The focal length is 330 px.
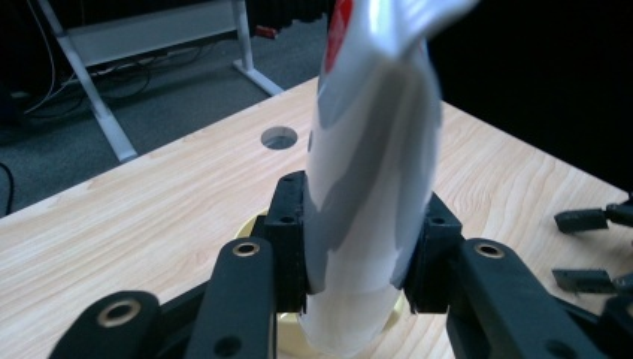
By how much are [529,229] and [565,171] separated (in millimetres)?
126

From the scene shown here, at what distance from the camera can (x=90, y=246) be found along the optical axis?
1.044ft

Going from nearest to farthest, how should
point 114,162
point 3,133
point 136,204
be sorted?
point 136,204 < point 114,162 < point 3,133

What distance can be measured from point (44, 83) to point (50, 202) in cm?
160.8

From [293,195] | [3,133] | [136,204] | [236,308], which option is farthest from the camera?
[3,133]

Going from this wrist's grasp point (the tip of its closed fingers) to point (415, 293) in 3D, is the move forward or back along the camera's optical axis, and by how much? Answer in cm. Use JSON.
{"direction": "back", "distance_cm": 3.1}

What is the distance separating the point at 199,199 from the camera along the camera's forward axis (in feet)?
1.19

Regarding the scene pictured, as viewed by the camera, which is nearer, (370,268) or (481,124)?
(370,268)

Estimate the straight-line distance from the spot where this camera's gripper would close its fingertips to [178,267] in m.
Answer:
0.25

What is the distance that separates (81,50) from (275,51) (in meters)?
1.04

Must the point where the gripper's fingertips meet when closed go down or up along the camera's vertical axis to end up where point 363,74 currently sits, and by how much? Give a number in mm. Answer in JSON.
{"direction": "up", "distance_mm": 24}

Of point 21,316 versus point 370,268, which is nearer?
point 370,268

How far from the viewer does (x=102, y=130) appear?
1.44 metres

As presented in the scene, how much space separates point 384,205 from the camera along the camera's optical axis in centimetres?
6.3

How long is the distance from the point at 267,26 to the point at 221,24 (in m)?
0.67

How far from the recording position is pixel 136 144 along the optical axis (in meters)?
1.38

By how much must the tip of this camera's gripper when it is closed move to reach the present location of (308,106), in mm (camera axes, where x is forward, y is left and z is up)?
(376, 22, 117)

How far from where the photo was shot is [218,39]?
6.584 feet

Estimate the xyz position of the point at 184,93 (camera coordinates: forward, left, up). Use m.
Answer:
(1.658, 0.680, 0.443)

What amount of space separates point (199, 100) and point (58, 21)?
59.3cm

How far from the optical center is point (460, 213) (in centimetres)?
35.9

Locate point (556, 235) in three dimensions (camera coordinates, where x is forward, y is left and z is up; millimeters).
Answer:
(342, -255, -59)

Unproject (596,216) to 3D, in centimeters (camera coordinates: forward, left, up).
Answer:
(31.6, -27.5, -3.6)

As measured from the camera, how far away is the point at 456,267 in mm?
74

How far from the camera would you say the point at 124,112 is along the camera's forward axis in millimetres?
1531

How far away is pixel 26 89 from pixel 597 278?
2.08 metres

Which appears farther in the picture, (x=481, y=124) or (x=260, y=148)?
(x=481, y=124)
